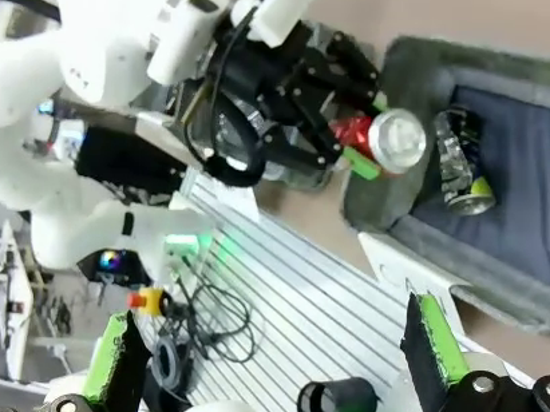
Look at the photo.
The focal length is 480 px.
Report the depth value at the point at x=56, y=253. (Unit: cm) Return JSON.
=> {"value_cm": 98.0}
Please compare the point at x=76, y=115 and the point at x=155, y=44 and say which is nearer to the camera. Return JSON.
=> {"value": "point at x=155, y=44"}
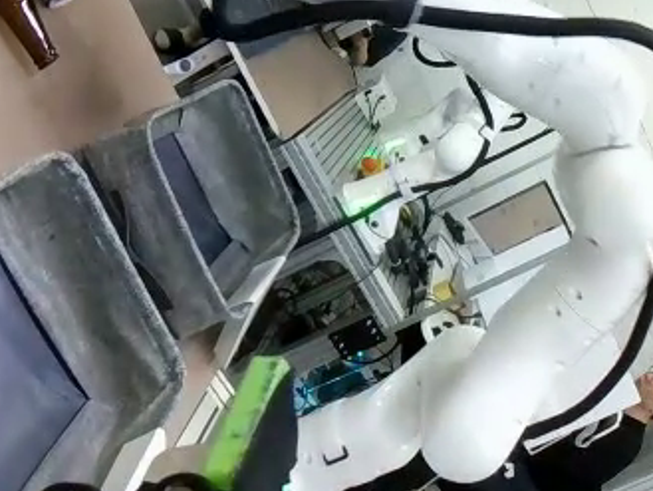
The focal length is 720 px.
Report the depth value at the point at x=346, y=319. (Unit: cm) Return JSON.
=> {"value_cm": 215.4}
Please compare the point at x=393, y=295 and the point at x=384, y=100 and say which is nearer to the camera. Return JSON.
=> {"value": "point at x=393, y=295"}
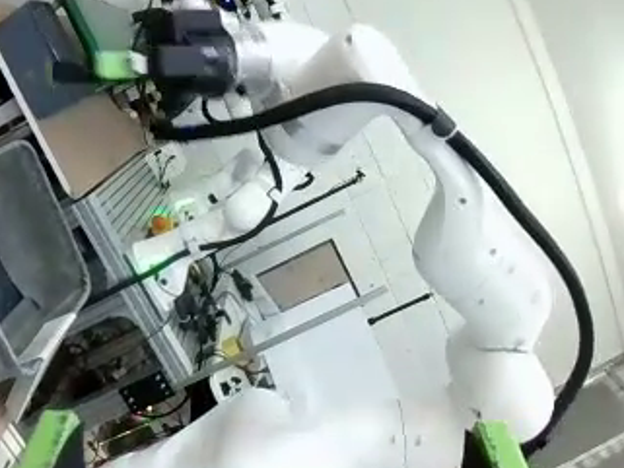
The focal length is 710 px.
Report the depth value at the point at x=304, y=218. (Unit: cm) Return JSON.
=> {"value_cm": 343.1}
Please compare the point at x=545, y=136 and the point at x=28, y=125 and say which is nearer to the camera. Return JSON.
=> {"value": "point at x=28, y=125"}
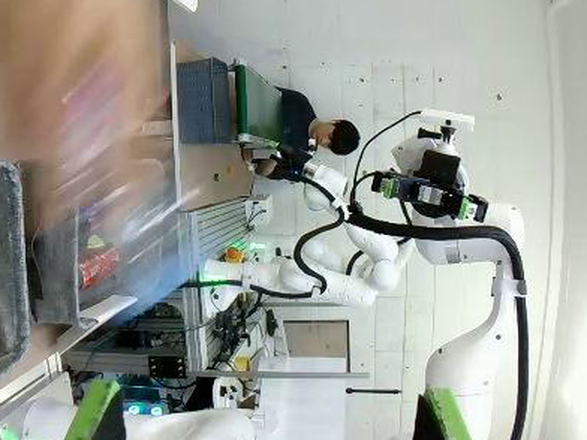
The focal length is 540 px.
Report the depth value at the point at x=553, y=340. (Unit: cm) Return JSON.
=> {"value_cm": 323.5}
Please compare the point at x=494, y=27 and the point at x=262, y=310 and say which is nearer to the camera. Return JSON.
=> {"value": "point at x=262, y=310"}
